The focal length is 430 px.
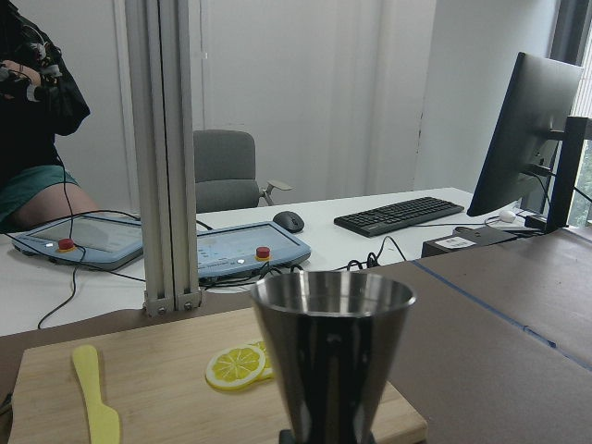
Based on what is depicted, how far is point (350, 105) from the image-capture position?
8.451ft

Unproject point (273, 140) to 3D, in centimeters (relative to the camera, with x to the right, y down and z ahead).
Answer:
(-14.3, -52.0, 265.6)

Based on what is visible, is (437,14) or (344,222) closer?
(344,222)

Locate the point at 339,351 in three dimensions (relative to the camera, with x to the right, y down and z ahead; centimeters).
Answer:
(1.3, 3.7, 12.5)

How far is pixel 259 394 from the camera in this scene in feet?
1.29

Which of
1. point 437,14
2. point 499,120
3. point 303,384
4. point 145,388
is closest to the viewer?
point 303,384

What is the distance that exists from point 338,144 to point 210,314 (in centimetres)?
237.7

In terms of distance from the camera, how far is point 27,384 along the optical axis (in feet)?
1.29

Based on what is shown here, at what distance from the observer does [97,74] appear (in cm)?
210.7

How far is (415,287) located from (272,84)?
6.992 feet

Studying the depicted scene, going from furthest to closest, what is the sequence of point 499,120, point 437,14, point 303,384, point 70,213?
point 437,14
point 70,213
point 499,120
point 303,384

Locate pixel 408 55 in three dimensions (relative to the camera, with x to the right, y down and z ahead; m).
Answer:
(0.579, -0.877, 2.226)

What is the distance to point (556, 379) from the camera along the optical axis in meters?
0.46

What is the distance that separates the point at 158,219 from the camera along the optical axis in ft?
1.64

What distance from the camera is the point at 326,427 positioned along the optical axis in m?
0.13

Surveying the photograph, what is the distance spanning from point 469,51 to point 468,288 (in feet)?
6.50

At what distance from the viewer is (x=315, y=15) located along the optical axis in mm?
2528

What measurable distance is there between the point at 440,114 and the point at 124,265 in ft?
6.21

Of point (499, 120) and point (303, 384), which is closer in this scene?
point (303, 384)

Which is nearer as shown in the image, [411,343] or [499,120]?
[411,343]

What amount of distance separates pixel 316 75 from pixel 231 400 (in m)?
2.52

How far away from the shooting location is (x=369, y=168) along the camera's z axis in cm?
262.8

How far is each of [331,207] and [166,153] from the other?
0.93 meters
